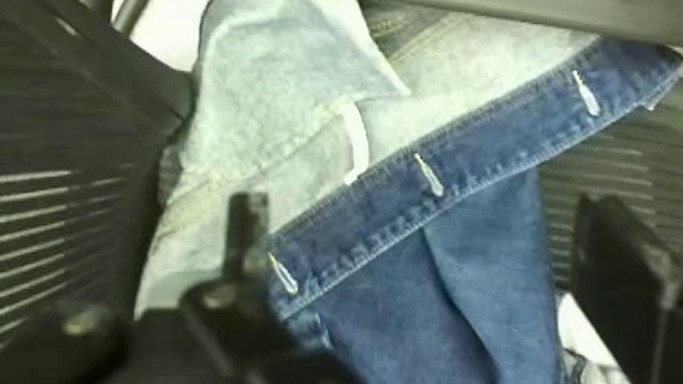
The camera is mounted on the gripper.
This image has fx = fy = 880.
**Question:** How far is the denim jacket at x=413, y=193 from me, looking through this camera in cm? Roughly is fine.
**Answer:** 60 cm

**Question:** How far is the spot at x=392, y=259 from me, looking through this camera in cm? Roughly is fine.
**Answer:** 60 cm

**Question:** How far is the spot at x=604, y=206 from me, looking through this camera in cm? Roughly is fine.
**Answer:** 16 cm

